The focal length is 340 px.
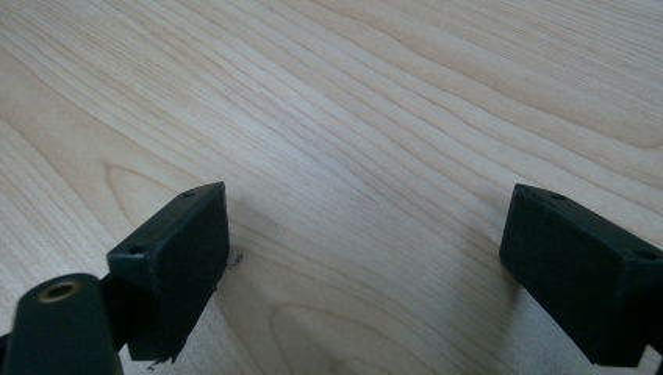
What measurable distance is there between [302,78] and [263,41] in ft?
0.092

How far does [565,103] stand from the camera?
0.419ft

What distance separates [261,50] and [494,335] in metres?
0.132

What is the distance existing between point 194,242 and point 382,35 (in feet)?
0.387

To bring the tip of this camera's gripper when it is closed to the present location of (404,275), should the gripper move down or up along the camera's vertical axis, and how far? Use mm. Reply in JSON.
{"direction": "down", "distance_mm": 19}

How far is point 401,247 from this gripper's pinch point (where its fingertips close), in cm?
1.9

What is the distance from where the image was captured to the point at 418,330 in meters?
0.093

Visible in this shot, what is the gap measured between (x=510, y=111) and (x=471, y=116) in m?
0.015

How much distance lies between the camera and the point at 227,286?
9.9 centimetres

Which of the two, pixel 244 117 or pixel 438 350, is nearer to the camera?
pixel 438 350

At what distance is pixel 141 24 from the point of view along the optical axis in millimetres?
150

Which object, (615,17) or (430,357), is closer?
(430,357)

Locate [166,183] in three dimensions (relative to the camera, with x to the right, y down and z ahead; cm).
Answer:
(-5.5, -0.1, 11.4)

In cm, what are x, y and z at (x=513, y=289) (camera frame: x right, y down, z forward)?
(5.3, 3.0, 9.8)

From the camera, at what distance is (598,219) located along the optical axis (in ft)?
0.226

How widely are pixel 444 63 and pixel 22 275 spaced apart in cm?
16.3

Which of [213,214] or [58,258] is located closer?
[213,214]

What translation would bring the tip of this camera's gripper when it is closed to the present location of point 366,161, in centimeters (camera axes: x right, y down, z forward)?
(0.3, -1.5, 0.5)

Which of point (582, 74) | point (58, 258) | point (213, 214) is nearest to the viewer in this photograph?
point (213, 214)

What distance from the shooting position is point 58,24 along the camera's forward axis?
0.495 ft

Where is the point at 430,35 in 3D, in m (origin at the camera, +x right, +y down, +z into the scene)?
(0.043, -0.065, 0.145)

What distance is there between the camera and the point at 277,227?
0.107 metres

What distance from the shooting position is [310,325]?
9.4cm

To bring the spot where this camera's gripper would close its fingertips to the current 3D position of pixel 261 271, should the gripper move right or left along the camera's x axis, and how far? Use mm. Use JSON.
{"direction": "left", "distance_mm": 29}

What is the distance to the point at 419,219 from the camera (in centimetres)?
10.7

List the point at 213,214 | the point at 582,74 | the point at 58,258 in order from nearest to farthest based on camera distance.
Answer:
the point at 213,214, the point at 58,258, the point at 582,74
